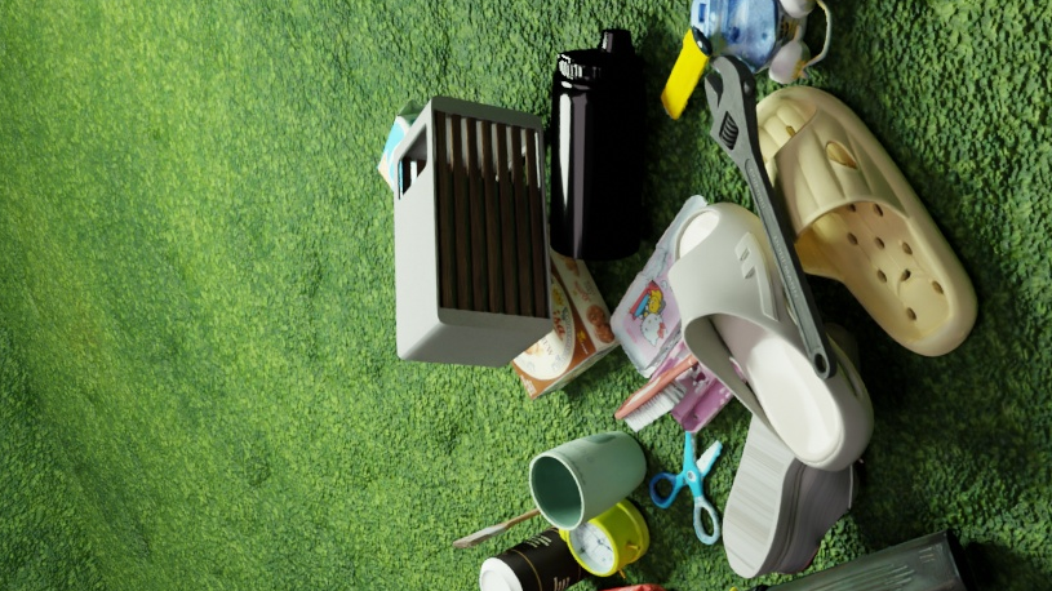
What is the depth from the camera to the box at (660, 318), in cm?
110.6
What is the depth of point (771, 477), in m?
0.994
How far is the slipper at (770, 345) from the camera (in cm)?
96.9
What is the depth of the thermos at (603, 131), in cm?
108.6
